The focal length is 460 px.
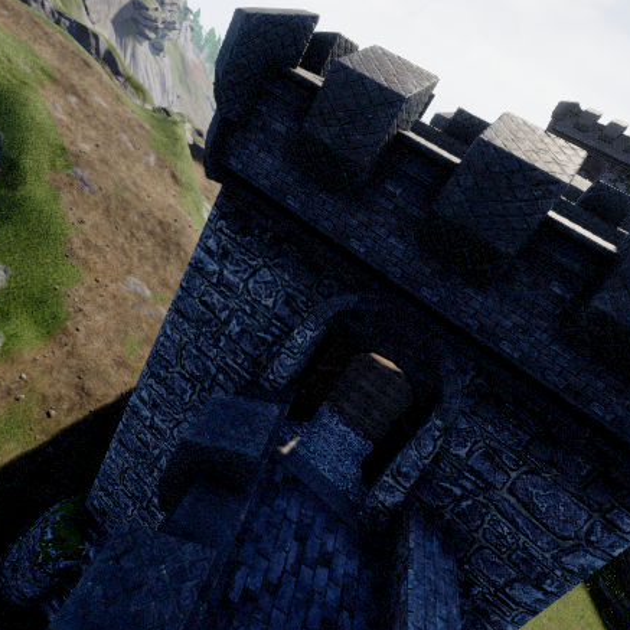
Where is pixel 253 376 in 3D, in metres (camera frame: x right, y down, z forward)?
(-1.45, 1.36, 10.71)

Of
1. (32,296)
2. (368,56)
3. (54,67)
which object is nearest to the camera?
(368,56)

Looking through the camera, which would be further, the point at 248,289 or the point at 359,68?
the point at 248,289

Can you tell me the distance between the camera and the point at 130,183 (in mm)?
33977

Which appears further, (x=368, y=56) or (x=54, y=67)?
(x=54, y=67)

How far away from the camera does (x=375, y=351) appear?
10392 millimetres

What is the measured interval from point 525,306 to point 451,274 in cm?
117

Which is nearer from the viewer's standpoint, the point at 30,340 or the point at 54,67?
the point at 30,340

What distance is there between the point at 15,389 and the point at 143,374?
11.2m

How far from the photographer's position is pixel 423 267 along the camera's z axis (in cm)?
790

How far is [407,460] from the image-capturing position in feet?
30.9

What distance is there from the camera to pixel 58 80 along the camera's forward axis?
3645cm

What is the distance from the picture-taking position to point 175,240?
32.9m

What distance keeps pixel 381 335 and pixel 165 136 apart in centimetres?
3892

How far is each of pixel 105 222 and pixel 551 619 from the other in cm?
3322

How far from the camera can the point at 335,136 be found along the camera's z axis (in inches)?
288

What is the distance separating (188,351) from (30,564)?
9.24 m

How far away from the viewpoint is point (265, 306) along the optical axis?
395 inches

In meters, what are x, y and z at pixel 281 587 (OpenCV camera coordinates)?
(-0.60, 4.53, 8.32)

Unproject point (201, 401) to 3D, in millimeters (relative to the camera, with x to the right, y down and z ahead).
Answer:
(-2876, 2095, 11632)

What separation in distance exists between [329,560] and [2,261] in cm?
2474

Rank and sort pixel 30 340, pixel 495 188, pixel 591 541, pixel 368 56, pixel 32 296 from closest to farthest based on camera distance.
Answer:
1. pixel 495 188
2. pixel 368 56
3. pixel 591 541
4. pixel 30 340
5. pixel 32 296

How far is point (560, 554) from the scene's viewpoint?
29.1ft
